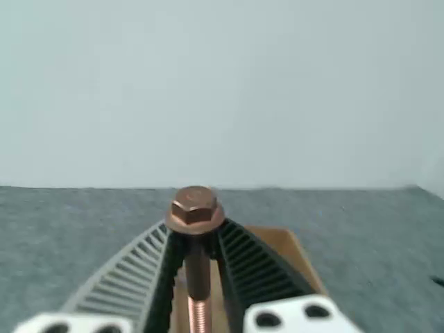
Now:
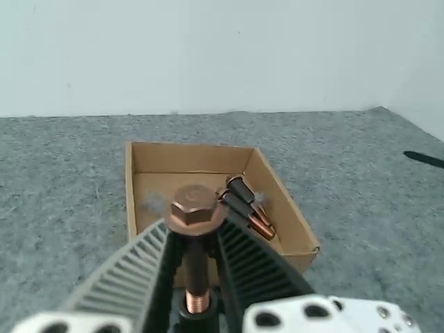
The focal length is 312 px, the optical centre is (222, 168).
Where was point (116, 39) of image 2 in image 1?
[168, 125]
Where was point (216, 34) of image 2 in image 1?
[254, 121]
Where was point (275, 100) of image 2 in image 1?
[308, 177]
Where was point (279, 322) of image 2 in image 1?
on the gripper
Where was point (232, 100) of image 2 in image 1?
[266, 176]
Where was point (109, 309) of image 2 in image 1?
on the gripper
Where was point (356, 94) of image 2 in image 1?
[389, 173]
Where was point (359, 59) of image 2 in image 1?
[390, 142]
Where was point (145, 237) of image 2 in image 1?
on the gripper
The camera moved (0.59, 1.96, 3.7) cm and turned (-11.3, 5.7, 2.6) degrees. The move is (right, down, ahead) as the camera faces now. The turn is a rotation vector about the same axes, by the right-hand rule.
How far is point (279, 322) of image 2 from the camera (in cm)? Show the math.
Match in image 1: it moves with the camera, so can't triangulate
Depth by eye ≈ 6.9 cm
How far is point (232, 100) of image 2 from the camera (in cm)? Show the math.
Match in image 1: (266, 176)
Lens distortion: small
Corrected for the turn = (266, 176) rotated by (11.3, -5.7, -2.6) degrees = (234, 113)
Shift in y = 113 − 100 = 13 px
Pixels from centre = 113 − 168 = -55 px
Depth = (focal length × move down − pixels from centre × move ahead) ÷ shift = (312 × 1.96 − (-55) × 3.7) ÷ 13 = (611.52 − (-203.5)) ÷ 13 = 815.02 ÷ 13 = 62.7 cm
